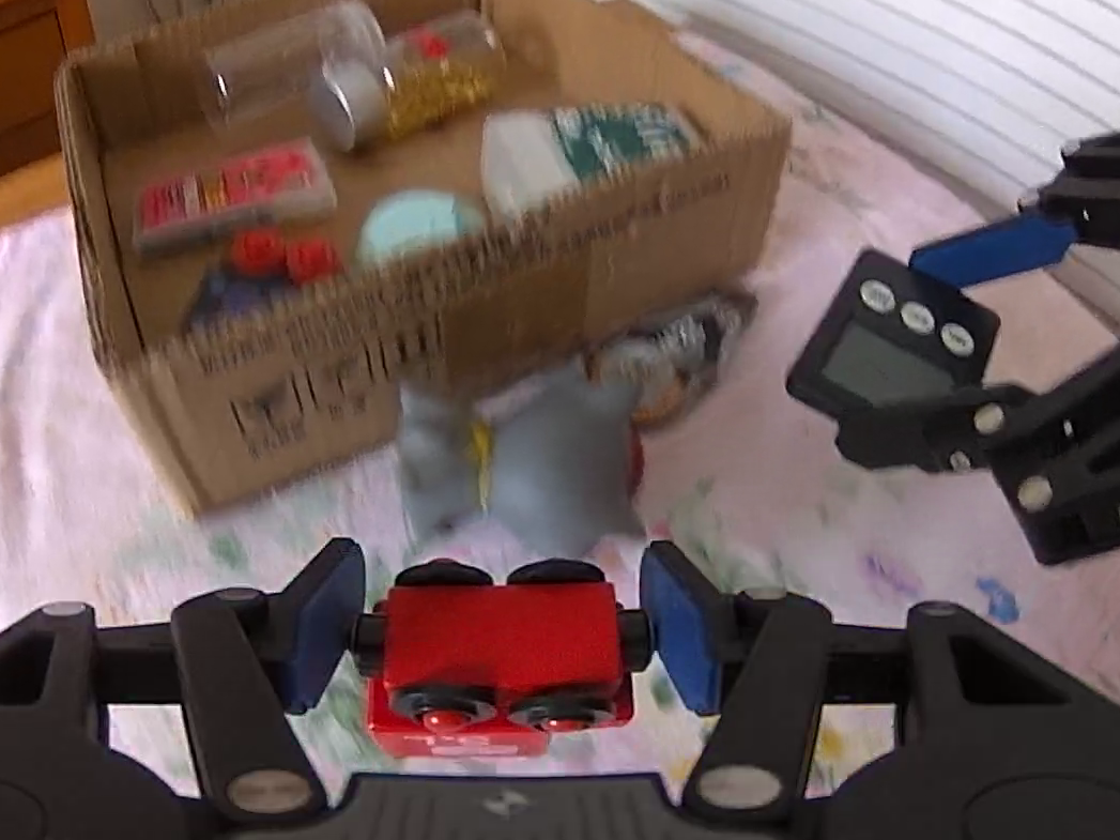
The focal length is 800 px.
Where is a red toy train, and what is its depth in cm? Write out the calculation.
Pixel: (501, 667)
Edges: (378, 658), (622, 656)
Apparent span = √((622 - 378)² + (658 - 656)²) = 244 px
Physical span ≈ 4.0 cm
Distance from the camera = focal length · physical span / apparent span = 800 · 4.0 / 244 = 13.1 cm
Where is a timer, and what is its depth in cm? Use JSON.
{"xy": [889, 346], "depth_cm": 20.5}
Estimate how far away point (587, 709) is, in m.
0.123
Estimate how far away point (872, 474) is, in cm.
26.5
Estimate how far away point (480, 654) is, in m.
0.125
